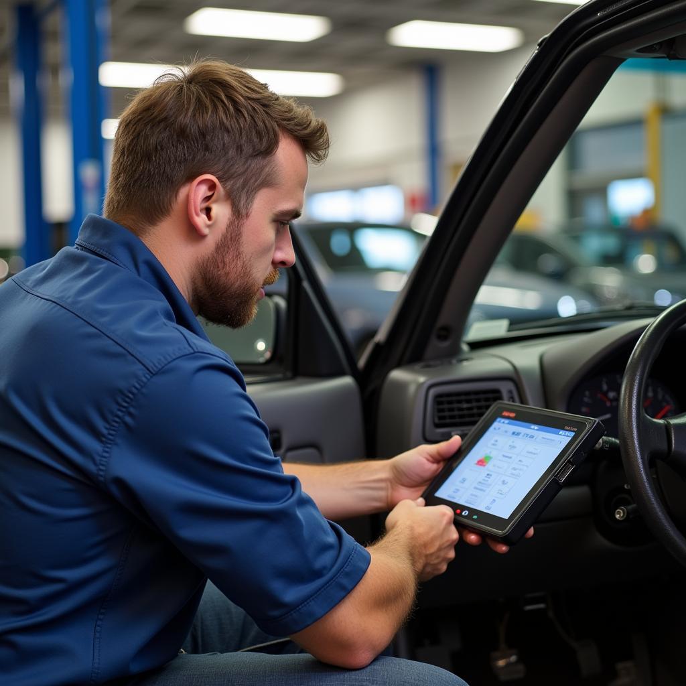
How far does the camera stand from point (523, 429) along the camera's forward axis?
6.23 ft

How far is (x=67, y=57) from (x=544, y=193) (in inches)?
401

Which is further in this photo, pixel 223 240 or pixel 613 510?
pixel 613 510

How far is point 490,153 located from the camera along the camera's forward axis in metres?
2.18

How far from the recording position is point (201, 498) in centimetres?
128

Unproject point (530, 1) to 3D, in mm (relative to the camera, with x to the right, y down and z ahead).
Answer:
(2541, -4615, 12734)

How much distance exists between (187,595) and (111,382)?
375mm

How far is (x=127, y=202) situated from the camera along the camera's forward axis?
4.99ft

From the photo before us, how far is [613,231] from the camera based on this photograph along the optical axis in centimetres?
1137

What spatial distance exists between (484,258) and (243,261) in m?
0.97

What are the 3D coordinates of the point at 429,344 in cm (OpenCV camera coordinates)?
(23, 0, 254)

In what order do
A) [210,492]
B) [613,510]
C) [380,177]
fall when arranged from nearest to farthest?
1. [210,492]
2. [613,510]
3. [380,177]

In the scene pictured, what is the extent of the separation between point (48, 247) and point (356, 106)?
10.3 m

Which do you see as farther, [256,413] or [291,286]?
[291,286]

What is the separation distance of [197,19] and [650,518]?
13.0 m

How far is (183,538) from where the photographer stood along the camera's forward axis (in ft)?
4.21

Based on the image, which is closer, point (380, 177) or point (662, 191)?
point (662, 191)

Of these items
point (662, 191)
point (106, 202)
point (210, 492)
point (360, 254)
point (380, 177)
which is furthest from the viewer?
point (380, 177)

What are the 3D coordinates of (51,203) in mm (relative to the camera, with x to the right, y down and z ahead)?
(-7446, -3556, 24094)

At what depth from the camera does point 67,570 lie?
4.30 feet

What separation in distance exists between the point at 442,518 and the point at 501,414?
344 millimetres

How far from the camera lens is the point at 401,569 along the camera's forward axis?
5.00 feet

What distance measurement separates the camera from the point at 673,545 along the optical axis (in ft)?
5.35
